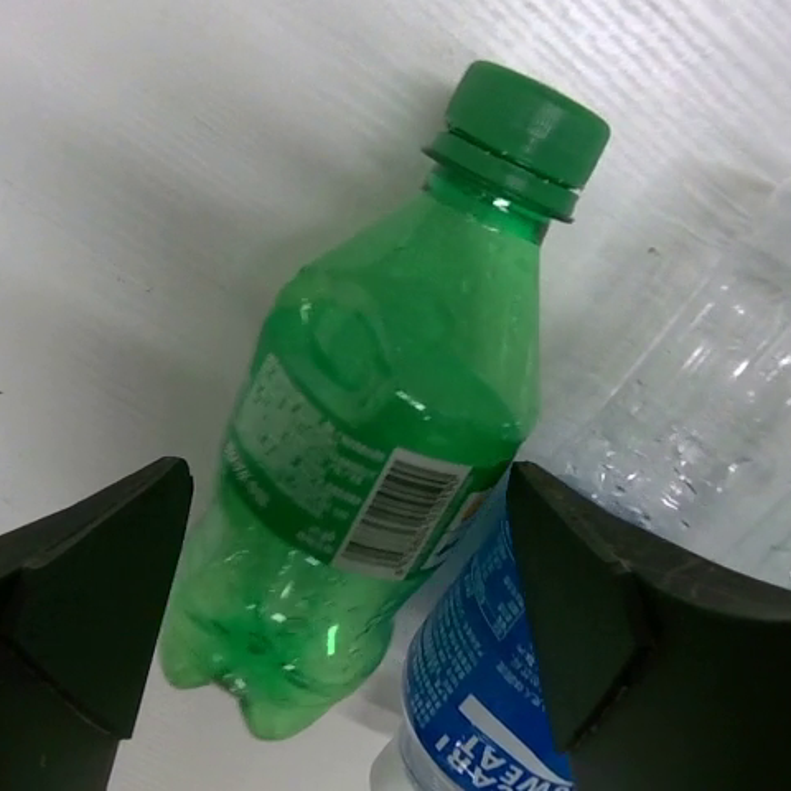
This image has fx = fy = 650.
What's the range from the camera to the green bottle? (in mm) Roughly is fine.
114 millimetres

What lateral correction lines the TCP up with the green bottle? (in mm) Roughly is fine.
9 millimetres right

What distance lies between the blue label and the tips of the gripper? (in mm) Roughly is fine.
62 millimetres

